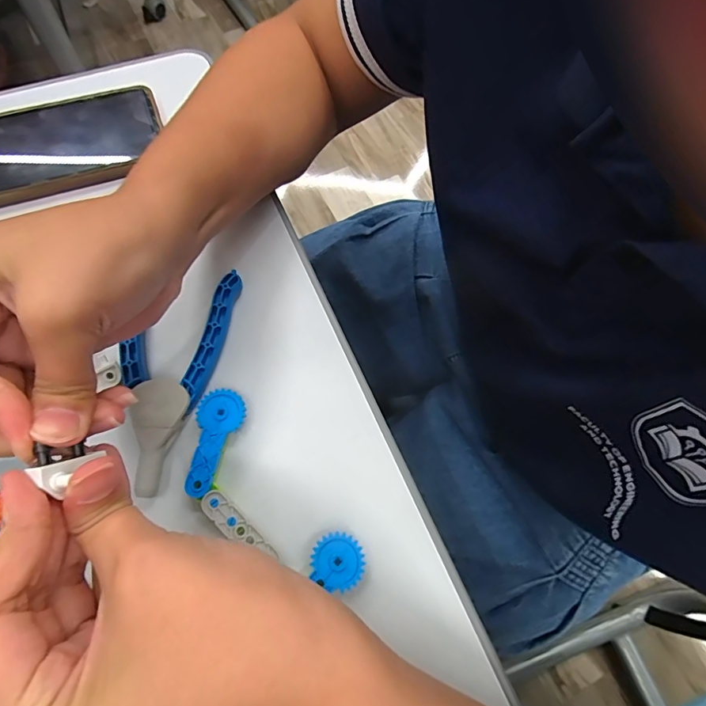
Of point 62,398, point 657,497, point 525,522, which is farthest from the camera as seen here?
point 525,522

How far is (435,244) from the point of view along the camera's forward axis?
470 millimetres

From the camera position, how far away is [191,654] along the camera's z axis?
121 mm

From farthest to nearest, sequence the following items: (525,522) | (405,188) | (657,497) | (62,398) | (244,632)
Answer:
1. (405,188)
2. (525,522)
3. (657,497)
4. (62,398)
5. (244,632)

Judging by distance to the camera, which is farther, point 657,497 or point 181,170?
point 657,497

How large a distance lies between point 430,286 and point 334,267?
0.104m

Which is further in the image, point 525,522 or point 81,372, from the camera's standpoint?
point 525,522

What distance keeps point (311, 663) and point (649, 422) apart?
17.2cm

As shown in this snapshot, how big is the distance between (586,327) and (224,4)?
1.522 m

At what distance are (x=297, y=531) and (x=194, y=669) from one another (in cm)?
12.0

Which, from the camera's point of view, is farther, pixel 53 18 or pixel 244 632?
pixel 53 18

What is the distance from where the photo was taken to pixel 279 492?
0.245 metres

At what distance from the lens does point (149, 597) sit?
0.126 metres

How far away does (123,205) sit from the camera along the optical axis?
172 mm

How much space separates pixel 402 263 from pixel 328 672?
383 mm

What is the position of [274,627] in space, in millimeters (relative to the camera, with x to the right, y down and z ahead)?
(-23, 77, 131)

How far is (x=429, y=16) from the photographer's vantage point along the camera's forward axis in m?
0.227

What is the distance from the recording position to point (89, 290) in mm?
145

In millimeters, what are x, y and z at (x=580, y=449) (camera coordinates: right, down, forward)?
(128, 54, 269)

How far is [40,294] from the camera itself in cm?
13.7

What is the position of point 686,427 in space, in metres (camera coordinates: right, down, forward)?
(0.136, 0.030, 0.196)

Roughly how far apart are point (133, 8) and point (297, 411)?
5.206 ft

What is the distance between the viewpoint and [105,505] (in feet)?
0.491
